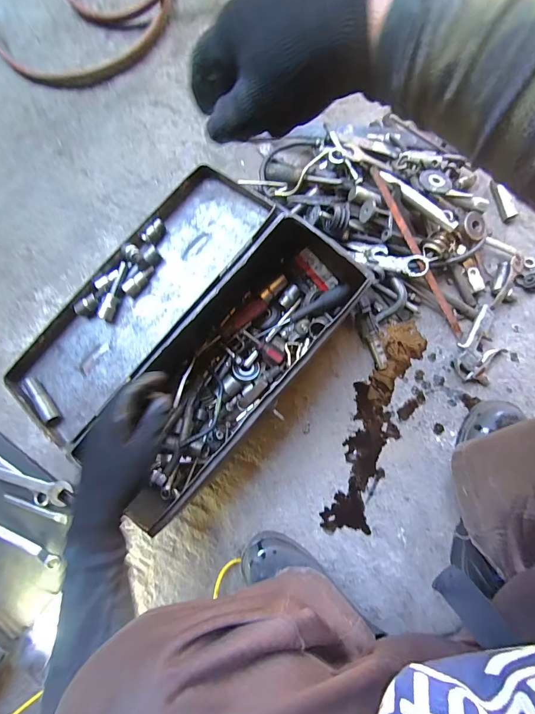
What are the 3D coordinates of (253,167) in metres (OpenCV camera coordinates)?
(-0.027, -0.355, 0.636)

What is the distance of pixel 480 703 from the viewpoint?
19.6cm

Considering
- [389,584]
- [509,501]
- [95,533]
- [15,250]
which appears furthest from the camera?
[15,250]

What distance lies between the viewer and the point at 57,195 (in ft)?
2.064

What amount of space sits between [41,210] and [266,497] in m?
0.668

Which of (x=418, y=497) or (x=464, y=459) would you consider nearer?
(x=464, y=459)

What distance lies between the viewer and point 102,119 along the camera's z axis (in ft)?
2.180

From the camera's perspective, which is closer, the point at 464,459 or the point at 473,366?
the point at 464,459

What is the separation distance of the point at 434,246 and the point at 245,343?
13.37 inches

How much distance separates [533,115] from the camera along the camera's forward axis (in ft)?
0.523

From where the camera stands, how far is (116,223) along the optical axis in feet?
2.065

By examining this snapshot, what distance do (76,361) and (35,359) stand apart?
5.9cm

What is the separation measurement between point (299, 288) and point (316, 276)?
33mm

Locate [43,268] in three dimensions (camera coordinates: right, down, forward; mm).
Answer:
(-414, -163, 608)

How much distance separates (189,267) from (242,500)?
15.10 inches

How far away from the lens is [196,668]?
0.603 ft

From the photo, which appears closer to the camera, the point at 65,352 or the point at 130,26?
the point at 65,352

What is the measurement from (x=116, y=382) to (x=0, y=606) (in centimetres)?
42.7

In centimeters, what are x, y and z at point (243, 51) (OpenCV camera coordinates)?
(-1.5, -19.1, 21.4)

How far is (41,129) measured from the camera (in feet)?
2.147

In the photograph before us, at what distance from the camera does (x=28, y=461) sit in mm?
565

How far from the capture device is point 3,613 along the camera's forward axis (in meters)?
0.508

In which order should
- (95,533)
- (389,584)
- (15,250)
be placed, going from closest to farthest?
(95,533), (389,584), (15,250)
